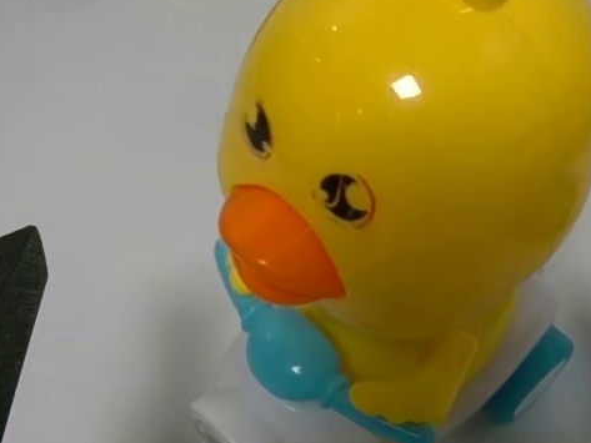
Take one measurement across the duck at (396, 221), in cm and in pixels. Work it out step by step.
Physical size ≈ 4.7 cm
Edges: (222, 203), (564, 240)
Size in the image = sqrt((564 - 222)^2 + (240 - 203)^2) = 344 px
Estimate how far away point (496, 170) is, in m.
0.097
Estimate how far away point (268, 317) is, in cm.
14.3
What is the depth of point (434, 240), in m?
0.101
